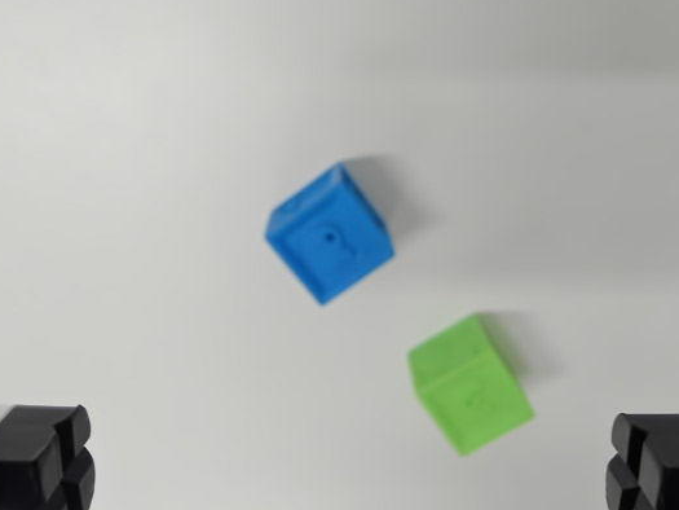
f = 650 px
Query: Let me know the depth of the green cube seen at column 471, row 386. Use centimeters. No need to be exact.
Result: The depth is 39 centimeters.
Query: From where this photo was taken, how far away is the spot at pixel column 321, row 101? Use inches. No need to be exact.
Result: I'd estimate 15 inches.
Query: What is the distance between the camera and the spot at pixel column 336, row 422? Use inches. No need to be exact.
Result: The depth is 18 inches.
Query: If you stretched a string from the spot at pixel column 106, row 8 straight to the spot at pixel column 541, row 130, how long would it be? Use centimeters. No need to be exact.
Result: Approximately 26 centimeters.
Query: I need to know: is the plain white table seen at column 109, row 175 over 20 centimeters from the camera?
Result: Yes.
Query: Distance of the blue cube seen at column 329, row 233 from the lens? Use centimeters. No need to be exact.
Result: Its depth is about 36 centimeters.
